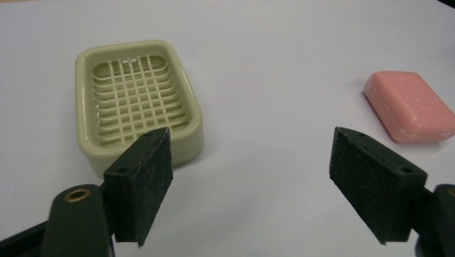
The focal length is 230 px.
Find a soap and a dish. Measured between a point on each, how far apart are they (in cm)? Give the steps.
Soap: at (411, 107), depth ≈ 20.6 cm
Dish: at (140, 102), depth ≈ 19.3 cm
Difference in the image plane ≈ 23.7 cm
Depth difference = 20.6 - 19.3 = 1.3 cm
Distance = sqrt(difference in the image plane^2 + depth difference^2) = sqrt(23.7^2 + 1.3^2) = 23.7 cm
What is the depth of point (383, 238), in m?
0.07
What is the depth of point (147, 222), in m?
0.07
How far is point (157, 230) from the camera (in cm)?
14.9
